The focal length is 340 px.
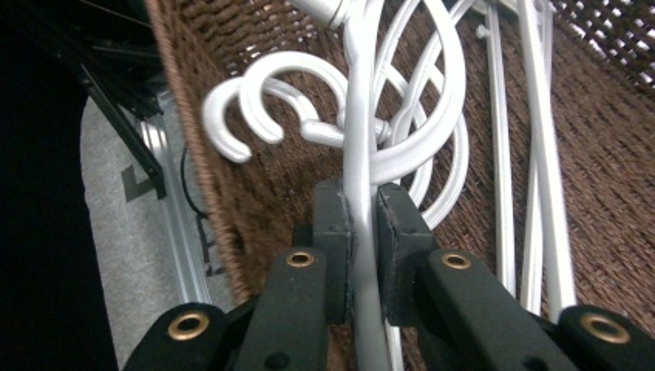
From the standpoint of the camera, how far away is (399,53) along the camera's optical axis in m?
0.268

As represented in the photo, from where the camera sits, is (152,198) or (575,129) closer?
(575,129)

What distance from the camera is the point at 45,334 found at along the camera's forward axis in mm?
728

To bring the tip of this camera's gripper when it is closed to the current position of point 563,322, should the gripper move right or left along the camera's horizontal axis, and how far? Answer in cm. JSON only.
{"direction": "right", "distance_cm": 3.1}

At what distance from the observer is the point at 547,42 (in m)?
0.246

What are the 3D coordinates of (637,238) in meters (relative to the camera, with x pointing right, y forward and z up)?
(0.184, 0.198, -0.031)

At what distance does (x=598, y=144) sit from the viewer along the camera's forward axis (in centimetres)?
21.9

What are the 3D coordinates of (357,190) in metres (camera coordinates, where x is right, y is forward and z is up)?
(0.008, 0.095, -0.001)

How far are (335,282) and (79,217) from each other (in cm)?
116.5

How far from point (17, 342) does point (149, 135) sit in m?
0.730

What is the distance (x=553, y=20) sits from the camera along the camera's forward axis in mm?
253

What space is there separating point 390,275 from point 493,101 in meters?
0.208

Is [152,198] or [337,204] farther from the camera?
[152,198]

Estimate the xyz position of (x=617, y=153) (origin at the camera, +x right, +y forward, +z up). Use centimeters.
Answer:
(18.7, 21.5, 2.1)

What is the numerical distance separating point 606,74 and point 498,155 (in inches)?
3.82

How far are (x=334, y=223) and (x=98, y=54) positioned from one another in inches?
48.05

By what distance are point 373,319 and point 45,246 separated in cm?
102.2

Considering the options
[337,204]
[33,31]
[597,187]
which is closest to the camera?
[337,204]

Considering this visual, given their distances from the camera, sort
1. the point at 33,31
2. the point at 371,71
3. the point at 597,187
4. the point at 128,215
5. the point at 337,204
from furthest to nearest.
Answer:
the point at 128,215 > the point at 33,31 > the point at 597,187 > the point at 371,71 > the point at 337,204

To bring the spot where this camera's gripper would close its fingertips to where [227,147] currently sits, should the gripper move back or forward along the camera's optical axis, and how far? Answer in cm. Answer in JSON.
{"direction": "forward", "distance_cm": 4.8}

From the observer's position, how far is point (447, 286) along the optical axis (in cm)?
6.2

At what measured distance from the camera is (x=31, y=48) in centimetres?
97.8

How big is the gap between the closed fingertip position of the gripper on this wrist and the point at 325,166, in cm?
14.4

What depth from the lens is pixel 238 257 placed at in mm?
127

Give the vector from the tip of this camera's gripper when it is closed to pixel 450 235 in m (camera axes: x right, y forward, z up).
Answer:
(0.072, 0.109, -0.026)

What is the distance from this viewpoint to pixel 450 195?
0.687ft

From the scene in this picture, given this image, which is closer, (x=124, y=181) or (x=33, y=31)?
(x=33, y=31)
